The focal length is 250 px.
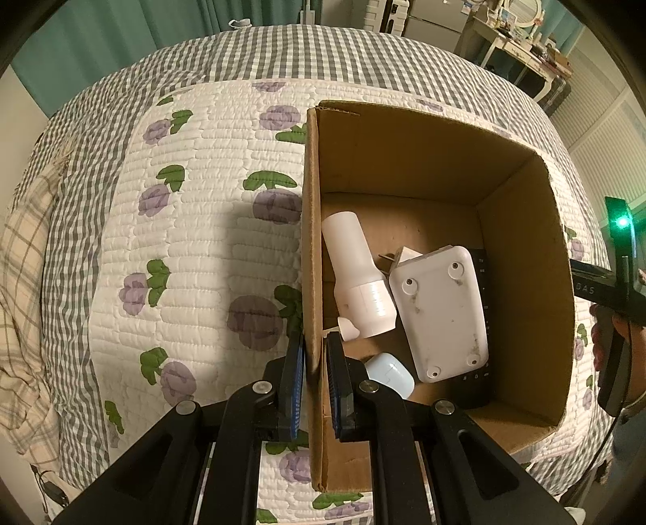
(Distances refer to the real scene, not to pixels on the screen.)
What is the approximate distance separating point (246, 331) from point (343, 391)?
13.0 centimetres

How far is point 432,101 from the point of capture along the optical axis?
276 mm

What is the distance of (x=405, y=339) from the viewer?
18.1 centimetres

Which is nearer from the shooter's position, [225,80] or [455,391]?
[455,391]

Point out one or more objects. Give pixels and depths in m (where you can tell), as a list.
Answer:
- green light (622,221)
- open cardboard box (404,162): 0.162 m
- small white case (390,374): 0.160 m
- white bottle (359,279): 0.160 m

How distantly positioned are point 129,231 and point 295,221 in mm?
178

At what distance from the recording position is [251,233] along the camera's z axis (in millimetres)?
205

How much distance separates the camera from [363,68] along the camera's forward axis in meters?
0.286

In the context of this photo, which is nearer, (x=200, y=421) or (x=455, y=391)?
(x=200, y=421)

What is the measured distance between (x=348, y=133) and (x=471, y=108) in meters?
0.340

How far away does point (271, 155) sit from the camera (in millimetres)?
225

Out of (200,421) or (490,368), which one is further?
(490,368)

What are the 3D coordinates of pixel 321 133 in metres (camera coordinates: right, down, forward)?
(0.002, -0.085, 0.137)

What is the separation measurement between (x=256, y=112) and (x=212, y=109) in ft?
0.189

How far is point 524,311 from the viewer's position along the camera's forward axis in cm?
15.3

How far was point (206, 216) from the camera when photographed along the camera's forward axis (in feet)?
0.679

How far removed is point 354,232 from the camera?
0.171 metres

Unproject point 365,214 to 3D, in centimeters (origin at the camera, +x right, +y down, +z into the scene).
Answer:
(4.0, -4.7, 20.4)
